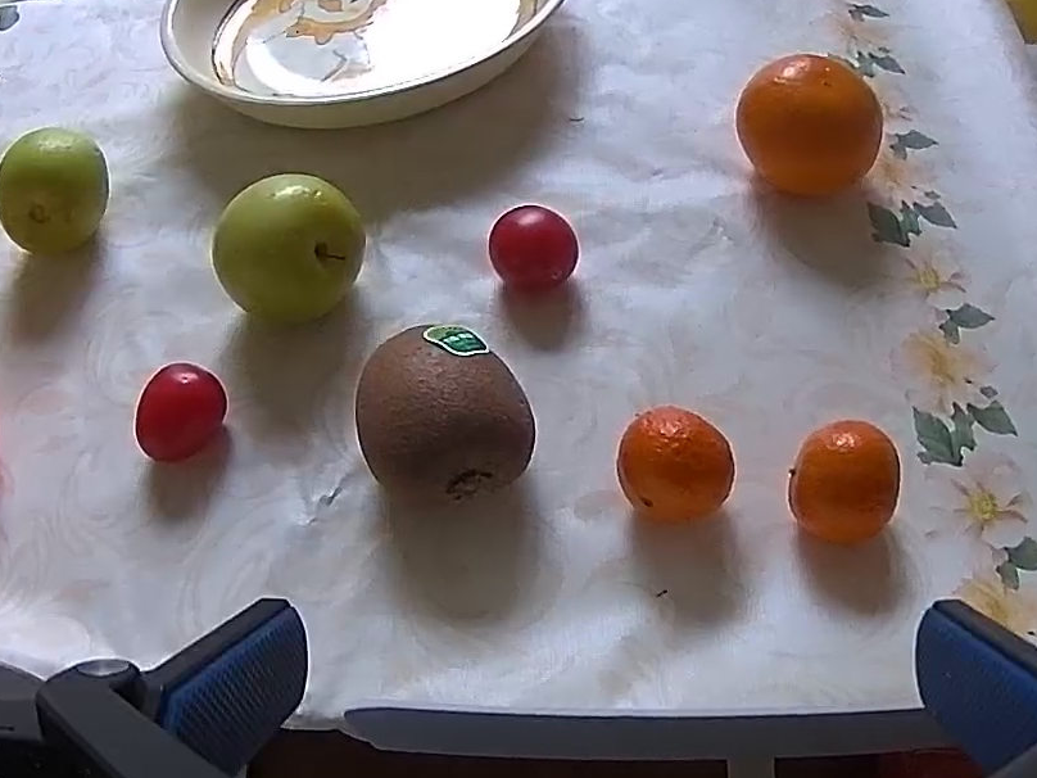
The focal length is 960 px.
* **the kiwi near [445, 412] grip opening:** 0.051m
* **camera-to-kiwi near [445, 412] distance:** 0.268m
